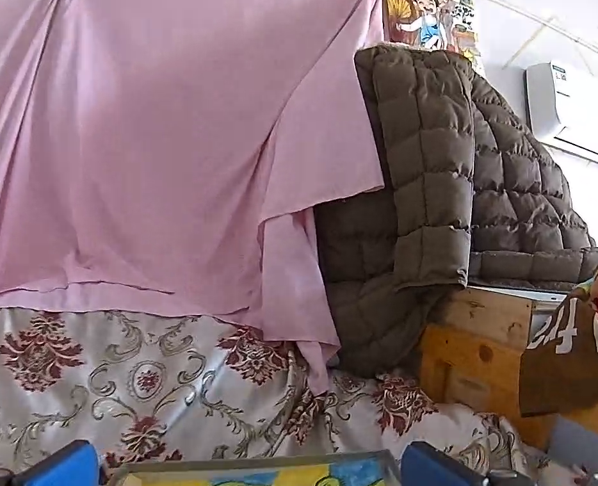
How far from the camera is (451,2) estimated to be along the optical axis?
4.742ft

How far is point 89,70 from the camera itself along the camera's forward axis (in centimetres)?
108.5

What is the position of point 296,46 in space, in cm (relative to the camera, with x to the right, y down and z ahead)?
(0.3, -55.0, 124.5)

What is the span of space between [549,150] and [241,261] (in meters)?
1.239

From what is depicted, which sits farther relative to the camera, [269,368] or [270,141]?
[270,141]

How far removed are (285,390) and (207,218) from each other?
53.8cm

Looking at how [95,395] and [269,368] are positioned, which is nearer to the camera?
[95,395]

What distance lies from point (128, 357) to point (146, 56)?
32.10 inches

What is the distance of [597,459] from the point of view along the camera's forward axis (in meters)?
0.417

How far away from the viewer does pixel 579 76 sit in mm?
1455

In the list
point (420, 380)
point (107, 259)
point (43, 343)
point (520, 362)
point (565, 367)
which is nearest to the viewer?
point (565, 367)

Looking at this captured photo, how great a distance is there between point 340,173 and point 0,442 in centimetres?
73.0

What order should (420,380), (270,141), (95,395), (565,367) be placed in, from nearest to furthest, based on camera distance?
(565,367)
(95,395)
(420,380)
(270,141)

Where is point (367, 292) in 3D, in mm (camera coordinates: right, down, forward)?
(124, 87, 854)

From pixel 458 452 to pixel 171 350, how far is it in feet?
1.560

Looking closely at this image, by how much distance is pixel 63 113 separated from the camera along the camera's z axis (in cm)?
103.8

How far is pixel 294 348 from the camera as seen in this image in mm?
845

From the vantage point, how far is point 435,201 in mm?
750

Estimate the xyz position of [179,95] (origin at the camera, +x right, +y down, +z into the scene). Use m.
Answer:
(-0.294, -0.388, 1.154)

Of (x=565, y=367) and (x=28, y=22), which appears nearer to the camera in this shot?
(x=565, y=367)

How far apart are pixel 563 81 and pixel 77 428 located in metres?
1.707

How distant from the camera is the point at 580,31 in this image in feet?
5.517

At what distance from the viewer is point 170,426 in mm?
617
